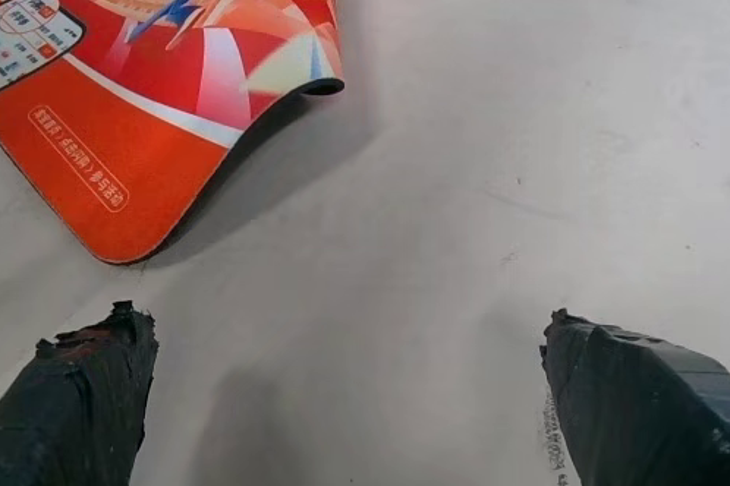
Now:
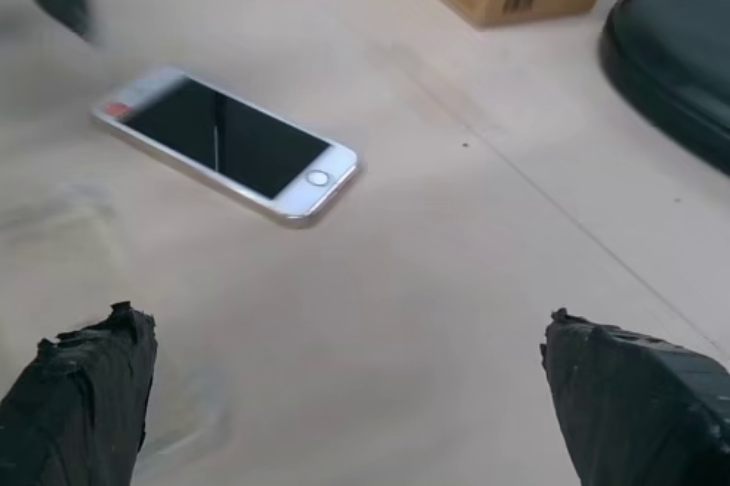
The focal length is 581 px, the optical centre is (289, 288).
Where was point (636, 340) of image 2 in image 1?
on the gripper
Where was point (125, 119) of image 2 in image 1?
out of view
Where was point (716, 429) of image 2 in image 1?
on the gripper
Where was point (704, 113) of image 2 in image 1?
out of view
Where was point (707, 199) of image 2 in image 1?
out of view
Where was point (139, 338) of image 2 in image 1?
on the gripper
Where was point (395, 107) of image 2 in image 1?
out of view
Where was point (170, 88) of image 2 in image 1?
out of view
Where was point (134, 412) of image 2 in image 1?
on the gripper
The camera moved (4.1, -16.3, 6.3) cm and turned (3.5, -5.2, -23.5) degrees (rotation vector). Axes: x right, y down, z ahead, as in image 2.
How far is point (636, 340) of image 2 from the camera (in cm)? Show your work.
Match in image 1: it moves with the camera, so can't triangulate
Depth ≈ 7.8 cm
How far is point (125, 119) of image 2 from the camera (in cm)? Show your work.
Match in image 1: out of view, so can't triangulate
Depth ≈ 26.4 cm
